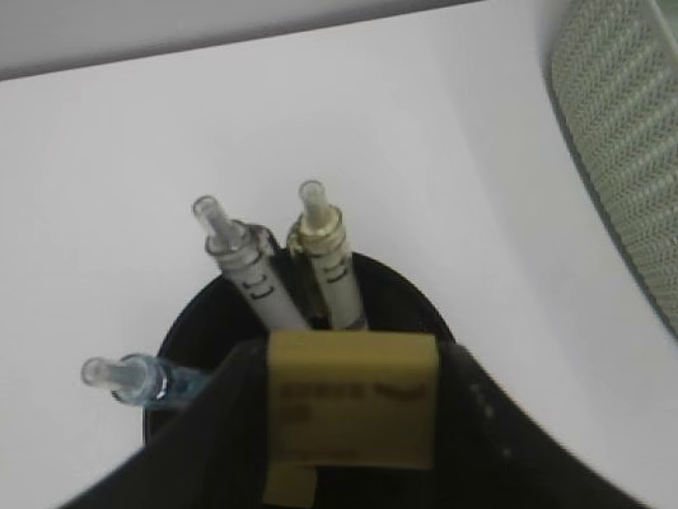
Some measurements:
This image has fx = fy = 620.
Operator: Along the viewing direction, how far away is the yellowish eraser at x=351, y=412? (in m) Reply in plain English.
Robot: Roughly 0.109 m from the viewpoint.
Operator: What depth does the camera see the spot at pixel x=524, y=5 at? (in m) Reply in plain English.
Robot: That's 0.327 m.
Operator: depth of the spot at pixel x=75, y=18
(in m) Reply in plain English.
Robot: The spot at pixel x=75, y=18 sits about 0.254 m away.
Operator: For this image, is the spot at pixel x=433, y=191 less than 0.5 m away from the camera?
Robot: Yep.
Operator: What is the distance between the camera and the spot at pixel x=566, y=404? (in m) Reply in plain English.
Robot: About 0.276 m from the camera.
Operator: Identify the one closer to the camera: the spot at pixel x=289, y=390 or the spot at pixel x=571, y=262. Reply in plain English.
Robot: The spot at pixel x=289, y=390 is nearer the lens.
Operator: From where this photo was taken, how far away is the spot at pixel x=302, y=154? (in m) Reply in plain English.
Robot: Looks like 0.286 m.
